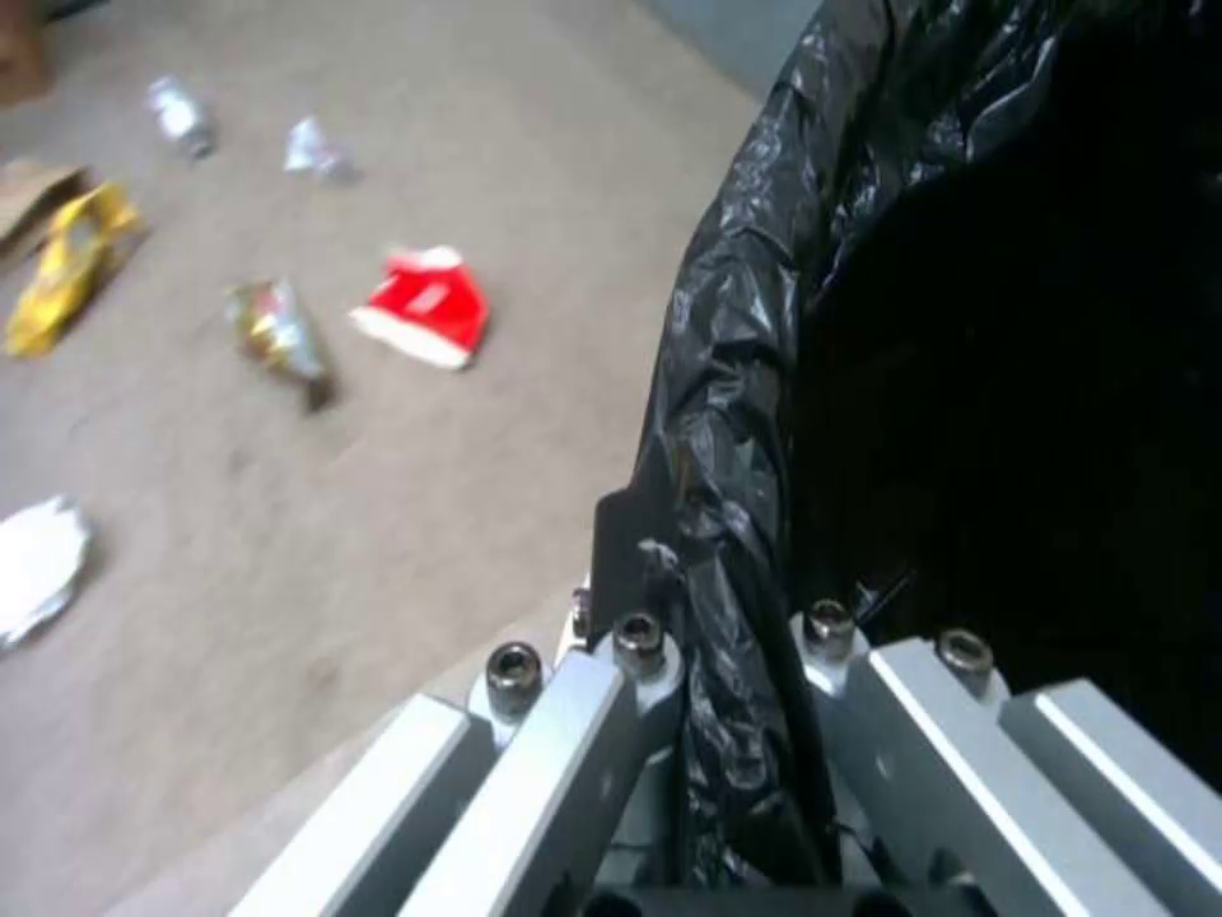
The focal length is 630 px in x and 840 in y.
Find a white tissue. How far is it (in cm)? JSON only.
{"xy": [36, 568], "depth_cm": 58.1}
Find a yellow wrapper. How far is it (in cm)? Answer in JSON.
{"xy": [65, 263], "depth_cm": 74.5}
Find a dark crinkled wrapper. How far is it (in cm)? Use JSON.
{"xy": [273, 334], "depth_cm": 69.7}
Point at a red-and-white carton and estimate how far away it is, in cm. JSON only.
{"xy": [424, 307], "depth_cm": 67.3}
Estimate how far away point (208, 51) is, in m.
1.116
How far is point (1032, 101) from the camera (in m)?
0.142
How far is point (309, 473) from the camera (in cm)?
61.0
